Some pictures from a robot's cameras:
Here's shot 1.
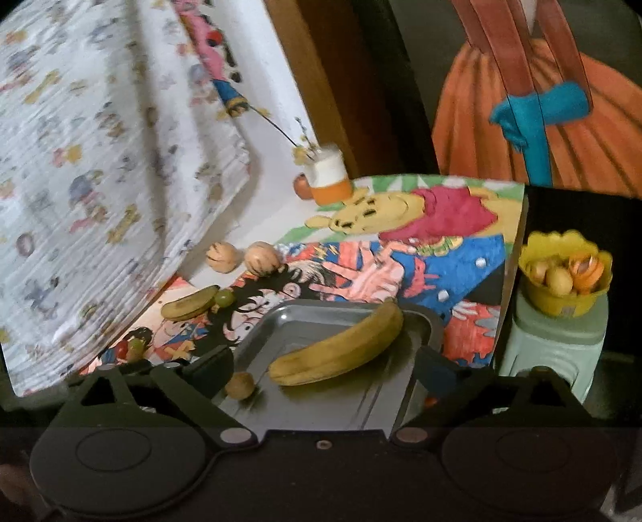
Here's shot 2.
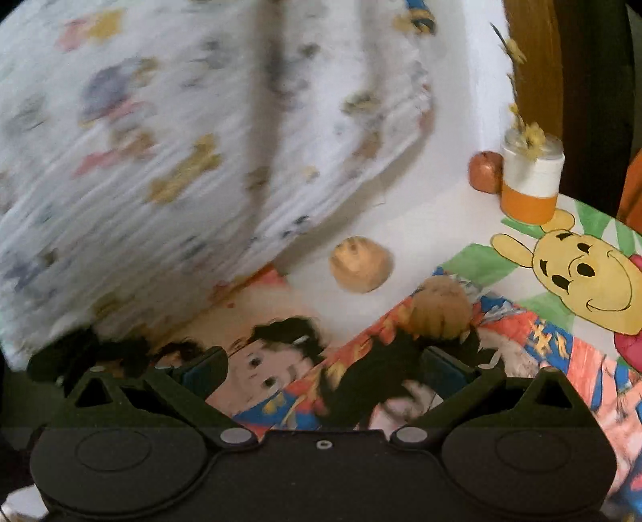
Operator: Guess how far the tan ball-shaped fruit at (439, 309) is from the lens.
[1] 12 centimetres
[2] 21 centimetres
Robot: 2
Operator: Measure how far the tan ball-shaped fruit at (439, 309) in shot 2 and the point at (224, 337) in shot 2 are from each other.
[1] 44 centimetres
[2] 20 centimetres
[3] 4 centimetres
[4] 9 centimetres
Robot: 2
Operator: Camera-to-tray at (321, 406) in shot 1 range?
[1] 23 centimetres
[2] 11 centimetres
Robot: 1
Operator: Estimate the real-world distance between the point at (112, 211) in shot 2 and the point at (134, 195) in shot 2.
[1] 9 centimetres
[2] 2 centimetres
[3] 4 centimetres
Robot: 2
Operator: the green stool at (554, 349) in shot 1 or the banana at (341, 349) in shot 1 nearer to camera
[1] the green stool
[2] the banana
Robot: 2
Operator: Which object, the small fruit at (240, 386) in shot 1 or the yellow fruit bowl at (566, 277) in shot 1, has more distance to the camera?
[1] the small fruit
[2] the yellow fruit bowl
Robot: 2
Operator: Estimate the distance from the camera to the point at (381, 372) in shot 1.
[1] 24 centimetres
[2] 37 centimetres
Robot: 1
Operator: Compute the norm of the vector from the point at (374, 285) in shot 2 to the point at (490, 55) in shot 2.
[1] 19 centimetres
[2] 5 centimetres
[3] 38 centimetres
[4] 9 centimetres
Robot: 3
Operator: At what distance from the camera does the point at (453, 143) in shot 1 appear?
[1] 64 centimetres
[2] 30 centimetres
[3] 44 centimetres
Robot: 1
